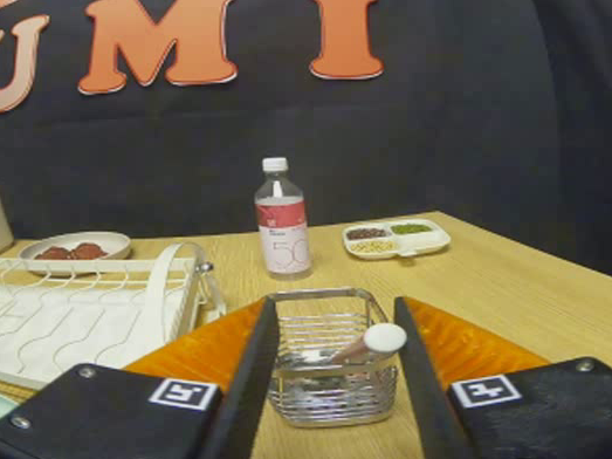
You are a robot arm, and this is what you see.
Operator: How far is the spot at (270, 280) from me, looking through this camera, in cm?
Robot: Depth: 48.3cm.
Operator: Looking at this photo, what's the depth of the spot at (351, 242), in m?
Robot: Roughly 0.570m.
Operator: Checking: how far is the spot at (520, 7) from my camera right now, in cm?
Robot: About 68.5cm from the camera.
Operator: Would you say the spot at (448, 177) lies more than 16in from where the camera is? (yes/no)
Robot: Yes
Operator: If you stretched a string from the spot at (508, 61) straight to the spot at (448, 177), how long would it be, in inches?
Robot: Approximately 14.1in.
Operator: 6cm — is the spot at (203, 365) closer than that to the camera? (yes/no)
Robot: No
